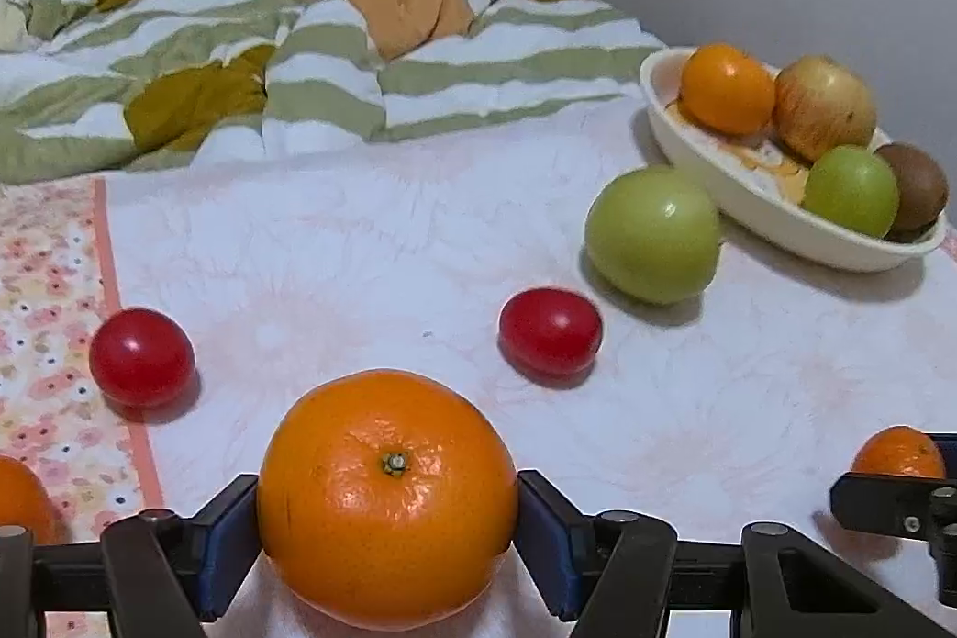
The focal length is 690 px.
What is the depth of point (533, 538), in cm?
12.5
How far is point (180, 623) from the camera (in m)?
0.07
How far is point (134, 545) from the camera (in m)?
0.10
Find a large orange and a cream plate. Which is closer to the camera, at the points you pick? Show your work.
Large orange: at (387, 489), depth ≈ 12.5 cm
Cream plate: at (728, 171), depth ≈ 27.6 cm
Comparison: 12.5 < 27.6
Closer: large orange
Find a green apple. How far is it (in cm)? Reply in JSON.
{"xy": [652, 229], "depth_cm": 23.2}
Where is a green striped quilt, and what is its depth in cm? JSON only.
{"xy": [50, 62], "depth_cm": 67.0}
